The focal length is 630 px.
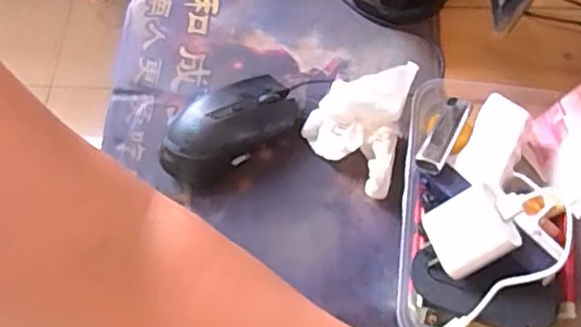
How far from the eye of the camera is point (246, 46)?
0.573 meters

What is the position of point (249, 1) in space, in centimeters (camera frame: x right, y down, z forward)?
(-3.8, -15.2, 58.8)

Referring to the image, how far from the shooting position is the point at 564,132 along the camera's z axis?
470 mm

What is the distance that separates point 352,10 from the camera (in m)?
0.575

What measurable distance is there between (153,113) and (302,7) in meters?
0.166

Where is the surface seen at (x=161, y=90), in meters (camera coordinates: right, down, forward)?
(-0.111, -0.065, 0.564)

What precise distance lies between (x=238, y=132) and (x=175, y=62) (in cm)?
11.0

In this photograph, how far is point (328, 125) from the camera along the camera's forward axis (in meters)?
0.523

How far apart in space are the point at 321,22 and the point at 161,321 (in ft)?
1.136

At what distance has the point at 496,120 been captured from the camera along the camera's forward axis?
0.472 meters

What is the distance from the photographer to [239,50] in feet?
1.874

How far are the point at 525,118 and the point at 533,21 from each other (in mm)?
144

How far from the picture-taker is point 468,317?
16.19 inches

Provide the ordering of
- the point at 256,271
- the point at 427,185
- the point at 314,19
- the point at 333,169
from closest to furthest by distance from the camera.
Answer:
1. the point at 256,271
2. the point at 427,185
3. the point at 333,169
4. the point at 314,19

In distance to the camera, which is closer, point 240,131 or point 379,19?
point 240,131

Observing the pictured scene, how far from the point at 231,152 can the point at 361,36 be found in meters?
0.160

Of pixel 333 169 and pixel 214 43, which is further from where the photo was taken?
pixel 214 43

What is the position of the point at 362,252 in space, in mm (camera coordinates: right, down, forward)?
(58, 71, 499)

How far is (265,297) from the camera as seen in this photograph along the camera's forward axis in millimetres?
329

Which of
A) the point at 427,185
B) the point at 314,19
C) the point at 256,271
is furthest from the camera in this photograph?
the point at 314,19

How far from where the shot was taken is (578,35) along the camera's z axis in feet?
1.796

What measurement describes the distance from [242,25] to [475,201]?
0.915ft

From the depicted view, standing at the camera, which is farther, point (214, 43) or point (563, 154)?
point (214, 43)
